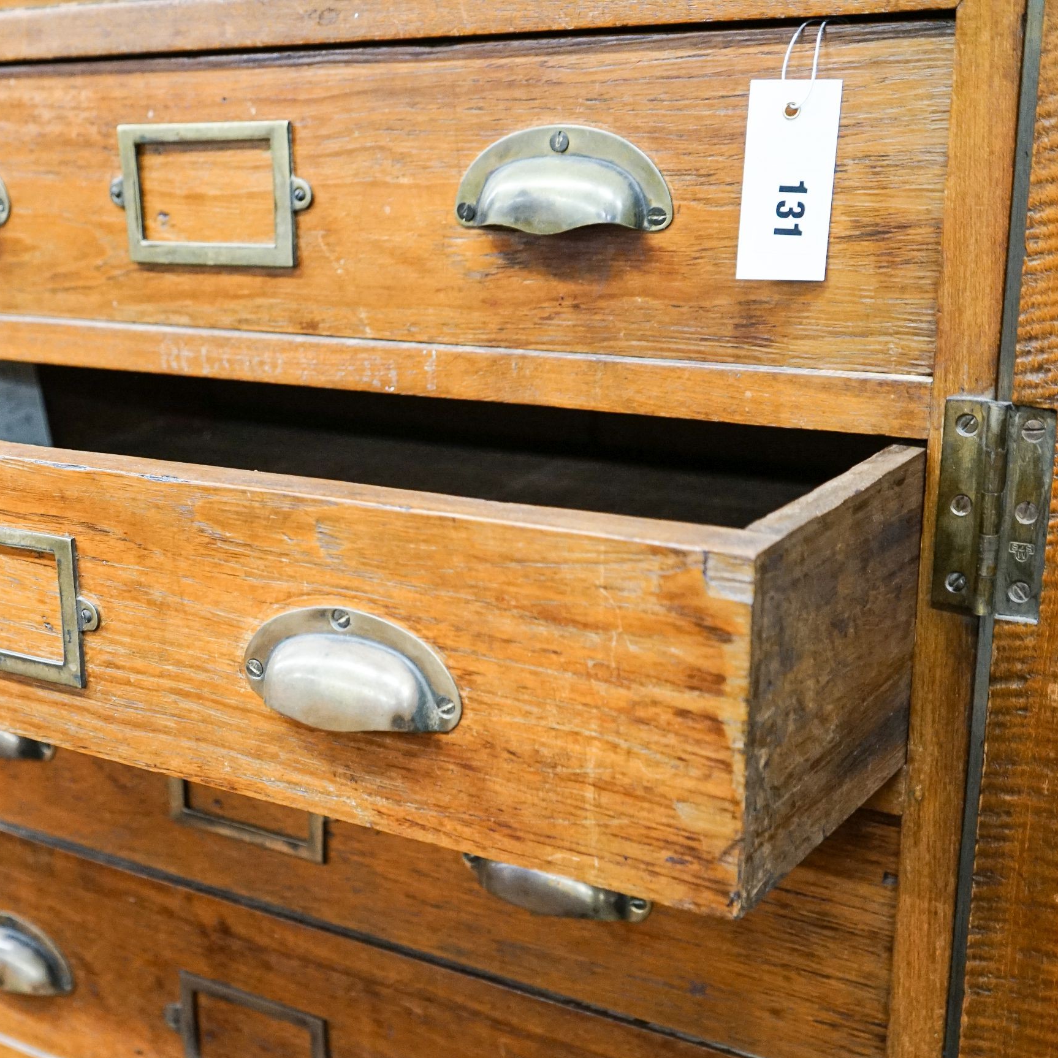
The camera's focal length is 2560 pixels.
- So how far away from us is the brass hinge at (992, 508) in this picture? In centimeters, please.
= 95.6
- So how far away from us is the white auction tag at (788, 181) in this picture? In centimeters, please.
= 96.1
- So how far away from us is the tarnished brass cup handle at (564, 182) in this picture? In centimeters, please.
= 99.2
- So how far away from us is the spot at pixel (681, 953) in this picture? In centimeters, please.
= 108.1
- So how far away from us is the spot at pixel (992, 403) in this picture? In centimeters, please.
= 94.1
- So how far away from us is the spot at pixel (169, 106) in this picture? In centimeters, please.
= 111.1
